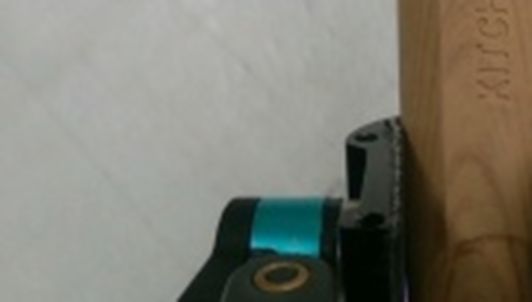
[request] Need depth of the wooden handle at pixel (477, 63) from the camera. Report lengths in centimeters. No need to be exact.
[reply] roughly 8 cm
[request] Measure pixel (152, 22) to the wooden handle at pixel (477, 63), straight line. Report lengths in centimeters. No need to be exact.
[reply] roughly 13 cm
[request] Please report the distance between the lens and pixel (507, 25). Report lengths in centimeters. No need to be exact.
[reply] roughly 8 cm
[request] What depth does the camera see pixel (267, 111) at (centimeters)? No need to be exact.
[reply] roughly 18 cm
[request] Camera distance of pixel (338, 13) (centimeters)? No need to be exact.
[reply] roughly 18 cm
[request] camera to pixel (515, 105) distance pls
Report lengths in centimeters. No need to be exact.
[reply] roughly 8 cm
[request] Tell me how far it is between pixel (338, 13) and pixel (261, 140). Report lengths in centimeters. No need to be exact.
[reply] roughly 4 cm
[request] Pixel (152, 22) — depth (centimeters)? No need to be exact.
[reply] roughly 20 cm
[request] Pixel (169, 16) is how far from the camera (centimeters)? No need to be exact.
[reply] roughly 20 cm
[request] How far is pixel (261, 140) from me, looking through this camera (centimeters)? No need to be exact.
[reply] roughly 17 cm
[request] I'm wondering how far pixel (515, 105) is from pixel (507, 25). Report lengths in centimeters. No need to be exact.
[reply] roughly 1 cm
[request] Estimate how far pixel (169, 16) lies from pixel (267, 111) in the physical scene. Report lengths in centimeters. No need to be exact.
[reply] roughly 5 cm
